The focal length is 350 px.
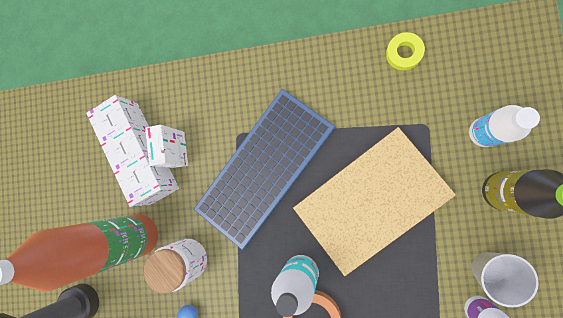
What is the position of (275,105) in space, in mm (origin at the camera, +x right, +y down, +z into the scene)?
(-11, -105, 676)

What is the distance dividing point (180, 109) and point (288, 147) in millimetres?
249

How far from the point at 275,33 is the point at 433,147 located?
914 mm

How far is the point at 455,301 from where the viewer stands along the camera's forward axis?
0.615 meters

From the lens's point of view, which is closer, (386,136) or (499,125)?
(499,125)

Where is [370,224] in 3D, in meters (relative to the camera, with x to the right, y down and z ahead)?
(0.162, 0.120, 0.626)

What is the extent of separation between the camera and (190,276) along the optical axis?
620mm

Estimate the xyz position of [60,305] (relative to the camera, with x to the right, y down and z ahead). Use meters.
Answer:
(-0.425, 0.282, 0.665)

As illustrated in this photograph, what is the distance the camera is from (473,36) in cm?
63.8

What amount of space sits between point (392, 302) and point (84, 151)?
0.708 meters

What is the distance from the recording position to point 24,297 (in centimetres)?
76.6

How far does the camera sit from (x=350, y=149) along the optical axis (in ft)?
2.175

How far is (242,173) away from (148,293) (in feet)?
1.054

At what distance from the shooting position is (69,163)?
76.7cm

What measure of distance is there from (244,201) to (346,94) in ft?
0.945

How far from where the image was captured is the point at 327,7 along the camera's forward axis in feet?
4.357

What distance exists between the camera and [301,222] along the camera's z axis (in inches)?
26.41

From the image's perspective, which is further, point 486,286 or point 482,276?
point 486,286

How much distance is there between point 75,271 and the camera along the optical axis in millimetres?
501

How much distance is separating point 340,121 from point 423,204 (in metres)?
0.214
